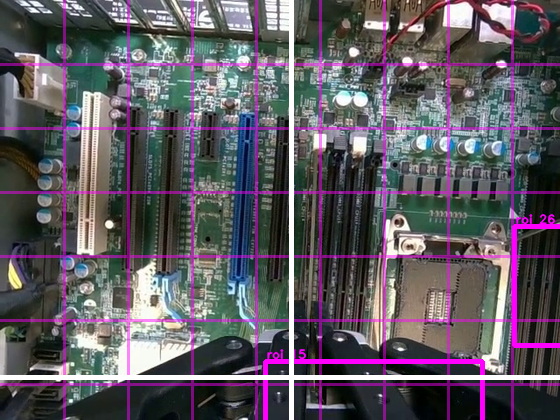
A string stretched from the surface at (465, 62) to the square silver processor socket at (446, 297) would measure 13 centimeters.
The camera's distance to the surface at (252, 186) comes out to 19 centimeters.
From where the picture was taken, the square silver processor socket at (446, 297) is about 20 centimeters away.
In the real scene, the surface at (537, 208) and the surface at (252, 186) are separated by 16 centimeters, point to point.
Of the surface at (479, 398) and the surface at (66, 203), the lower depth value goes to the surface at (479, 398).
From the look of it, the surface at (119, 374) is 19 centimeters from the camera.
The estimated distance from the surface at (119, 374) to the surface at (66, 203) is 10 centimeters.
